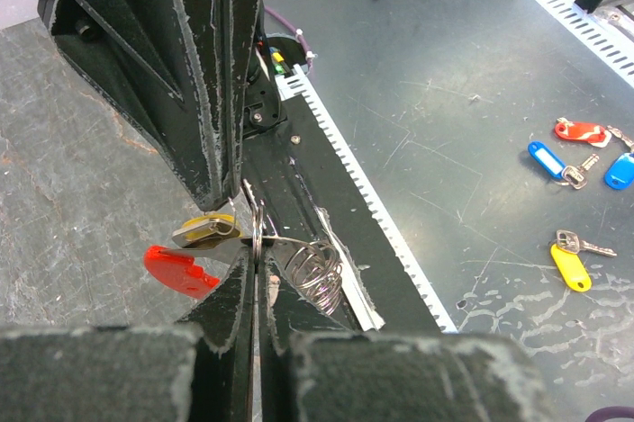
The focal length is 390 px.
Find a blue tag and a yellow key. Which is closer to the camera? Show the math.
Blue tag: pixel (540, 152), depth ≈ 41.7 cm
Yellow key: pixel (566, 260), depth ≈ 37.0 cm
Compare the depths: 37.0 < 41.7
Closer: yellow key
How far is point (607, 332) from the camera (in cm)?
34.5
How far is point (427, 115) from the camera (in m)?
0.46
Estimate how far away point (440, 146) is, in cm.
44.1
